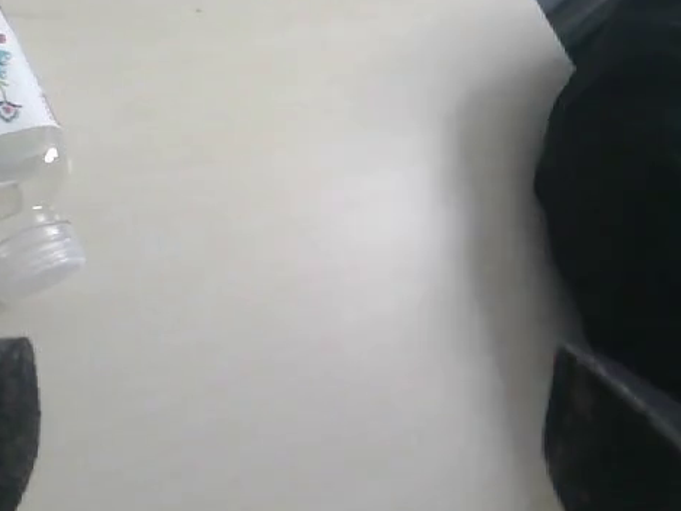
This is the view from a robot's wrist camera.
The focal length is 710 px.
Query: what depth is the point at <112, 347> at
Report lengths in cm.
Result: The camera sees the point at <112, 347> at a depth of 33.1 cm.
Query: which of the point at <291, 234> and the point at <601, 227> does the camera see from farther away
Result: Between the point at <291, 234> and the point at <601, 227>, the greater distance from the camera belongs to the point at <601, 227>.
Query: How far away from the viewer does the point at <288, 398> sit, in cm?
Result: The point at <288, 398> is at a depth of 37.0 cm.
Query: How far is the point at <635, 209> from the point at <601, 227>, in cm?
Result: Going straight from the point at <635, 209> to the point at <601, 227> covers 2.4 cm.
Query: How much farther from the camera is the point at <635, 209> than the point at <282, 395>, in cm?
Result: The depth of the point at <635, 209> exceeds that of the point at <282, 395> by 8.3 cm.
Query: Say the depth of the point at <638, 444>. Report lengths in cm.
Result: Along the camera's viewing axis, the point at <638, 444> is 9.8 cm out.
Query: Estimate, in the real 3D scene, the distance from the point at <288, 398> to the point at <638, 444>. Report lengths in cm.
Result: The 3D distance between the point at <288, 398> and the point at <638, 444> comes to 28.4 cm.
